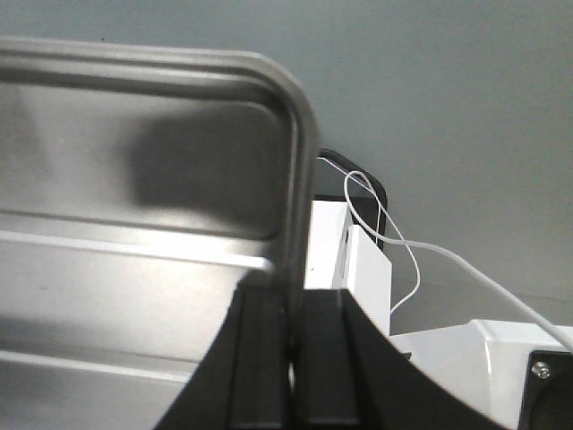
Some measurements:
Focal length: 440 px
camera to pixel (552, 250) distance pls
(in mm)
=> The camera is 1028 mm from pixel (552, 250).
Estimate the distance between the camera and pixel (160, 380). (in mm)
=> That's 168 mm.
Is pixel (378, 176) further back in the scene than pixel (164, 24)?
=> no
Compute the depth of pixel (141, 399) in camera coordinates. (in mm)
=> That's 175 mm.
Range to pixel (204, 259)? (in mm)
=> Around 135 mm.
How far is it from pixel (152, 413) over to pixel (378, 176)? (in mm)
=> Roughly 846 mm in a straight line.
At what distance from the camera does pixel (152, 413) appear? (in mm)
=> The depth is 178 mm.
Any idea how far pixel (552, 250) is from pixel (164, 24)? (in mm)
=> Best guess: 1103 mm.
